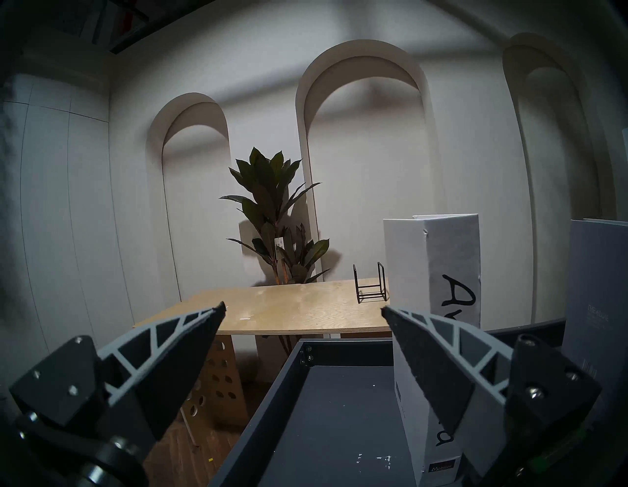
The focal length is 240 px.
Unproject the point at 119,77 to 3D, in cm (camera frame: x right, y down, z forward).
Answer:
(-173.5, -151.3, 175.2)

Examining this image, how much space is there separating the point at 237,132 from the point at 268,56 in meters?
0.552

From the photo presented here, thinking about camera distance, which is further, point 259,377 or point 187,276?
point 187,276

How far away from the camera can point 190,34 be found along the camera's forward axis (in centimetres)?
156.3

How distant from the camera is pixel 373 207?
1.561 m

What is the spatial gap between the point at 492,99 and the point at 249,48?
158.2cm

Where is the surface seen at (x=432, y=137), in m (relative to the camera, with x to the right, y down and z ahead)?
(0.741, -0.629, 1.345)

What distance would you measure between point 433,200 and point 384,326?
104.6cm

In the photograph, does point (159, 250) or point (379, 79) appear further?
point (159, 250)

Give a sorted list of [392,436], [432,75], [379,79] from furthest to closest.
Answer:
[379,79] > [432,75] > [392,436]

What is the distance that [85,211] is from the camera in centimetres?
157.9

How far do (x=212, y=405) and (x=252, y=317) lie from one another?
0.794 meters

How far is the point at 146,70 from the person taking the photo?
1.680 meters

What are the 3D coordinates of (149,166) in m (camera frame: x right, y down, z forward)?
(-1.288, -0.613, 1.780)

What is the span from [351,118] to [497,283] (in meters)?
1.362

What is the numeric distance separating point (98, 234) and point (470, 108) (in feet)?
8.988

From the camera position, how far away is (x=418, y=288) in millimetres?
192

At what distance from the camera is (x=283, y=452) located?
10.40 inches

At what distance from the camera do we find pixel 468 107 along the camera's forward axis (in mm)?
1193

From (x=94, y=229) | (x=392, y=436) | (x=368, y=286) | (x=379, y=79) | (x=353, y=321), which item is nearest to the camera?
(x=392, y=436)

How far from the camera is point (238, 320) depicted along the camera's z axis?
0.947 meters

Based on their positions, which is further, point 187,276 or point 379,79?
point 187,276

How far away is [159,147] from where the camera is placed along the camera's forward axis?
188.9 centimetres
